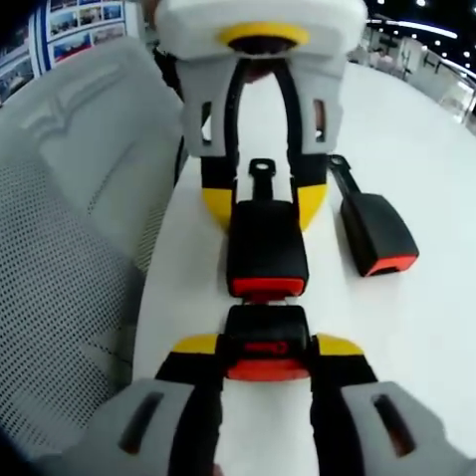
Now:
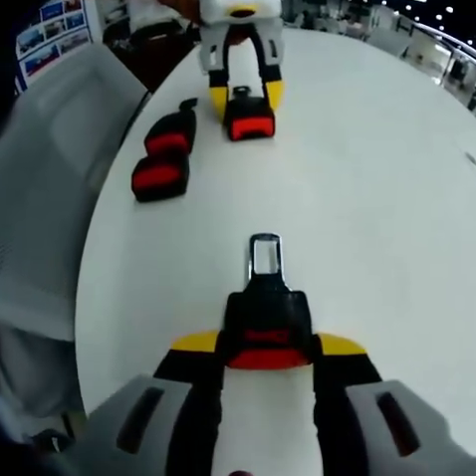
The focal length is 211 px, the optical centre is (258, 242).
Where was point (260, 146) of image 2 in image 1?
[382, 294]
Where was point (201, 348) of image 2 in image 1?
on the gripper
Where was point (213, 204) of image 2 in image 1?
hidden
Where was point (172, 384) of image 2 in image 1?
on the gripper
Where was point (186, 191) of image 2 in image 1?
hidden
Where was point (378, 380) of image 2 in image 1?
on the gripper
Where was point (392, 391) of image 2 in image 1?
on the gripper
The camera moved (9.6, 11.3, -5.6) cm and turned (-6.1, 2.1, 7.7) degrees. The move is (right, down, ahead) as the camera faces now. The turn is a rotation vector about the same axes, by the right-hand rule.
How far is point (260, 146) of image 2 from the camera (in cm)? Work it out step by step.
In image 1: (382, 294)
Lens distortion: too large to triangulate
Estimated depth ≈ 20.6 cm
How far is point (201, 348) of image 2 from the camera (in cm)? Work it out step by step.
In image 1: it moves with the camera, so can't triangulate
Estimated depth ≈ 8.6 cm
